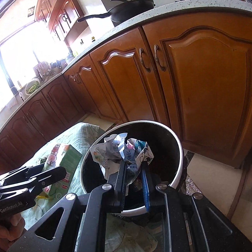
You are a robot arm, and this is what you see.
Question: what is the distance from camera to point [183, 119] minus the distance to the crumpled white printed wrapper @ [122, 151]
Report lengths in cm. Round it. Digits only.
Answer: 41

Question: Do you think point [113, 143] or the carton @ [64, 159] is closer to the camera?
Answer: point [113, 143]

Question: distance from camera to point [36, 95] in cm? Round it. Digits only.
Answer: 116

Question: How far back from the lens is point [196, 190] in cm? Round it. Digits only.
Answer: 32

